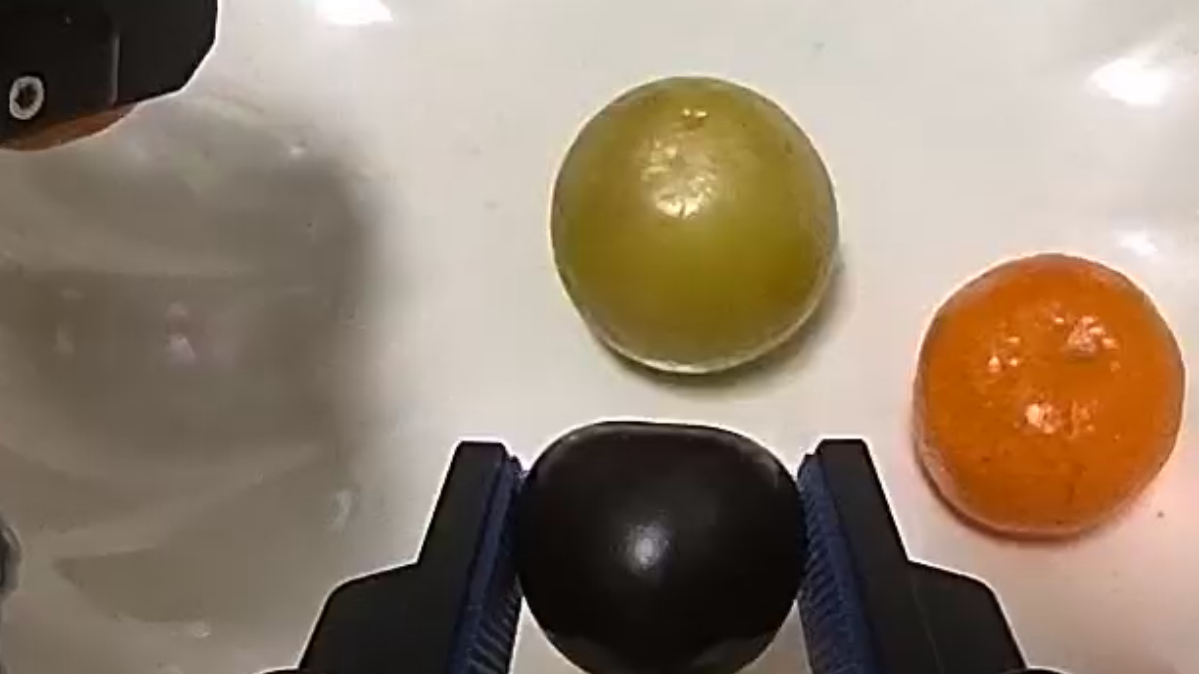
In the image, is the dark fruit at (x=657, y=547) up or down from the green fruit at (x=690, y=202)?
down
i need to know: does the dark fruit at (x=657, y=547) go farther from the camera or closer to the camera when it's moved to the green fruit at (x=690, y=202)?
farther
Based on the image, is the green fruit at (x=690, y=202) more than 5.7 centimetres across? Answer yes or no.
No
